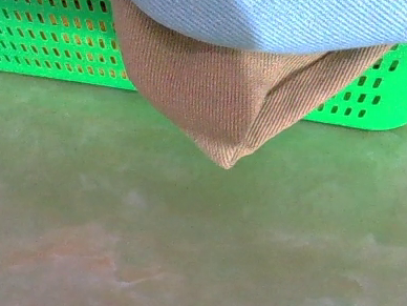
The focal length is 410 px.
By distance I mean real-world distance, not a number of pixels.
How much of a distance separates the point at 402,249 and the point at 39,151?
196mm

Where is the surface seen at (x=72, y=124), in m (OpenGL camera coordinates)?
(-0.080, 0.017, -0.250)

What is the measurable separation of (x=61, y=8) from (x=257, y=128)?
0.420ft

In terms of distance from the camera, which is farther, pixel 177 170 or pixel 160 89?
pixel 177 170

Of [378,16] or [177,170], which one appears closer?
[378,16]

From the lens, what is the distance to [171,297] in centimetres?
17.1

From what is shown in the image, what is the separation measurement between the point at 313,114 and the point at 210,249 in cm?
10.3

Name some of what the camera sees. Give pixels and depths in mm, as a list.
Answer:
- basket wall [10, 24]: 236 mm

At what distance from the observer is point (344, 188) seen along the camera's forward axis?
21.7 cm

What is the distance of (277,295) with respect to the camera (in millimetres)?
173

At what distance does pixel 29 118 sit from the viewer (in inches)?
9.97

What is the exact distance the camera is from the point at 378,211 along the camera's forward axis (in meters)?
0.206

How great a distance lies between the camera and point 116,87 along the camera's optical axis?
0.888ft

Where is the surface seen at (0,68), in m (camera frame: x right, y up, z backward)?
(-0.137, 0.057, -0.275)

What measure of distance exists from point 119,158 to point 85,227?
49 mm

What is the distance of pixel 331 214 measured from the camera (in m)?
0.205

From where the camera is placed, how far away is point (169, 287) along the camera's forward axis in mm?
174

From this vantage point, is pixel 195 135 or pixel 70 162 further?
pixel 70 162
